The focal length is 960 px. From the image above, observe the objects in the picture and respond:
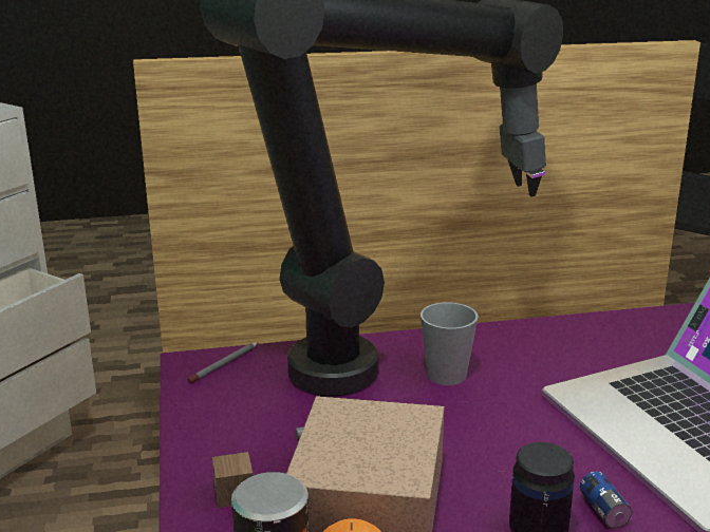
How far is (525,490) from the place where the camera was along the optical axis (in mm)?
1001

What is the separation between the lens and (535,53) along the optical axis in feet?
4.478

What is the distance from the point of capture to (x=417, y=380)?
1338mm

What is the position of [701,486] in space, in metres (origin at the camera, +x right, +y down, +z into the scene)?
(0.399, 0.254, 1.095)

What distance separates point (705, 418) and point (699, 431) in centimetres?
3.3

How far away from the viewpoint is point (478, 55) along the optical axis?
1.338m

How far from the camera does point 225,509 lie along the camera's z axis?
1089mm

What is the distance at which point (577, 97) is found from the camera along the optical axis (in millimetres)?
1690

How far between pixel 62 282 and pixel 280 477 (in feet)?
4.298

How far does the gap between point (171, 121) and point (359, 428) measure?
71.4 centimetres

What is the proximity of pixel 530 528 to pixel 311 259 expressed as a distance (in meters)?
0.437

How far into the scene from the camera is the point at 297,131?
113.6 cm

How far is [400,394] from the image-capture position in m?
1.306

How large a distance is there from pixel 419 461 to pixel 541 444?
0.133 metres

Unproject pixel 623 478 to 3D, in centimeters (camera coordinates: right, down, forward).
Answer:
(31.9, 25.2, 112.9)

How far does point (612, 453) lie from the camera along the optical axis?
1164 mm

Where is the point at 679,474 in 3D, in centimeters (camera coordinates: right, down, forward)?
(38.1, 24.5, 111.5)

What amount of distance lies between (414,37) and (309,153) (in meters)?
0.212
